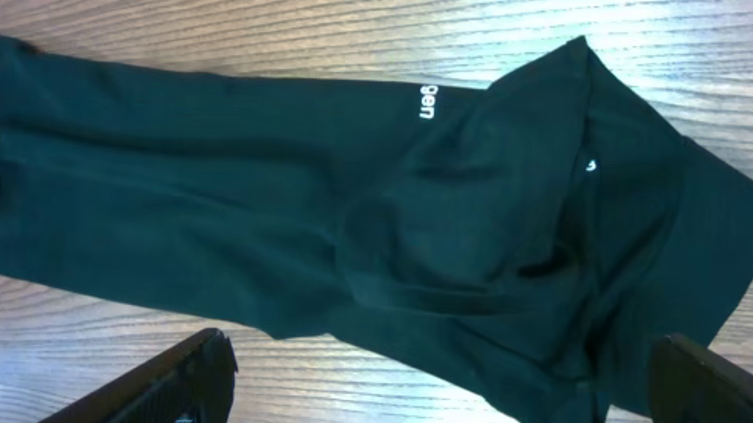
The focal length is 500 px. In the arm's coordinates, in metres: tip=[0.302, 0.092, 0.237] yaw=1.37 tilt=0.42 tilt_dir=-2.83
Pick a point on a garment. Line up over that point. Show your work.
Garment: pixel (496, 230)
Spot straight below the gripper: (516, 213)
Gap right in the picture ≈ -0.012 m
Gap up in the picture ≈ -0.012 m
Picture right, in the arm's axes = (cos(yaw), sin(yaw)) = (cos(1.37), sin(1.37)) = (0.199, 0.980)
Picture up, in the arm's axes = (-sin(yaw), cos(yaw)) = (-0.980, 0.199)
Move = gap right × picture right + gap up × picture up = -0.012 × (0.199, 0.980) + (-0.012) × (-0.980, 0.199) = (0.009, -0.014) m
Target = tip + move = (0.302, 0.092) + (0.009, -0.014) = (0.311, 0.078) m
Distance to move = √(0.009² + (-0.014)²) = 0.017 m
Lined up before moving (within 0.02 m)? 0.017 < 0.02, so yes
